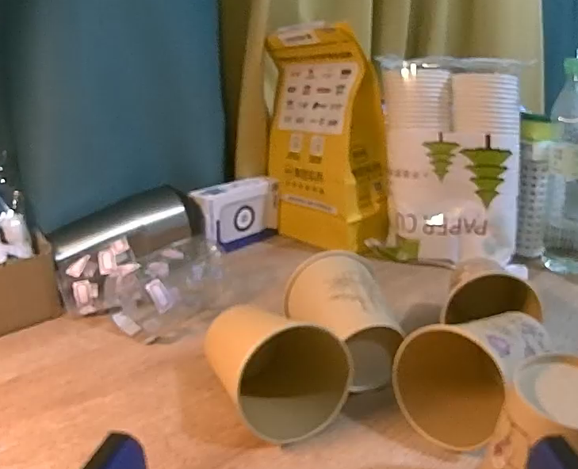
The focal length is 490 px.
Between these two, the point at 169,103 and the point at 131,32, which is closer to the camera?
the point at 131,32

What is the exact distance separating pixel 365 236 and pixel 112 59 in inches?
13.40

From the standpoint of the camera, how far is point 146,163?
0.529 meters

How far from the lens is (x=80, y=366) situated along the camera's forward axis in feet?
1.097

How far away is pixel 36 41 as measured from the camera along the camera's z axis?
0.407 meters

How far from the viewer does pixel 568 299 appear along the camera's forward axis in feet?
1.342

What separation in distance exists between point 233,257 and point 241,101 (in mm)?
189

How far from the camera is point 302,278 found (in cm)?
33.6

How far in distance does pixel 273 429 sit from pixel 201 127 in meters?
0.406

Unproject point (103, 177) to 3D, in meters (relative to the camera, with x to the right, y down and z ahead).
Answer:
(-0.199, -0.066, 0.496)

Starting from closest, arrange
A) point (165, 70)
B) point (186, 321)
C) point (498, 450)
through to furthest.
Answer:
1. point (498, 450)
2. point (186, 321)
3. point (165, 70)

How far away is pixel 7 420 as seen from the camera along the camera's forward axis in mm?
265

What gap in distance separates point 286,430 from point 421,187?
0.312m

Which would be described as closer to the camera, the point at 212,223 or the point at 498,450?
the point at 498,450

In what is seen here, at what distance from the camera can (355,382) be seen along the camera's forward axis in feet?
0.950

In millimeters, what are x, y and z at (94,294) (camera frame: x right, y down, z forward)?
(-167, 46, 391)

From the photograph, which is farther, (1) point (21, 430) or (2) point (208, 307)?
(2) point (208, 307)

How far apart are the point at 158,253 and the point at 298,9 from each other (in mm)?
403

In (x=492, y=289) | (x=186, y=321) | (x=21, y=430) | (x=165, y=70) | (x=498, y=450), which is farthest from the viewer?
(x=165, y=70)

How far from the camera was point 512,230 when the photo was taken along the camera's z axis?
1.543 ft

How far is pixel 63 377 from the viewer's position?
31.8cm

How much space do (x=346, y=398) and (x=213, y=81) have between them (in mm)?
430

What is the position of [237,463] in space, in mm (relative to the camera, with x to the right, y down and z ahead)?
(-29, 119, 235)
